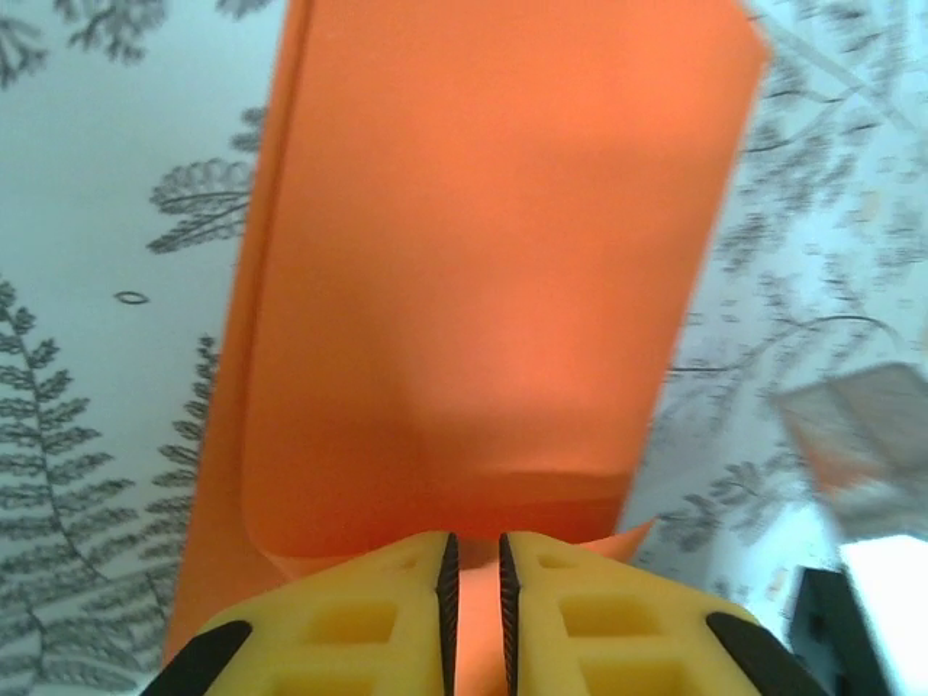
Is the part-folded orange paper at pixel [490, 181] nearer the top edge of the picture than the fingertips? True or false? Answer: True.
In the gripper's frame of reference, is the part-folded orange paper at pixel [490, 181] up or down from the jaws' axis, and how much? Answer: Up: 5.6 centimetres.
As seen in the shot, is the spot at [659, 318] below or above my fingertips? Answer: Above.
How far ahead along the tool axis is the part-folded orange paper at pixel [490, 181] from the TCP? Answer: Approx. 2.7 centimetres.
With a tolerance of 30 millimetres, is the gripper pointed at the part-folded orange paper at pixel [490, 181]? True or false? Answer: false
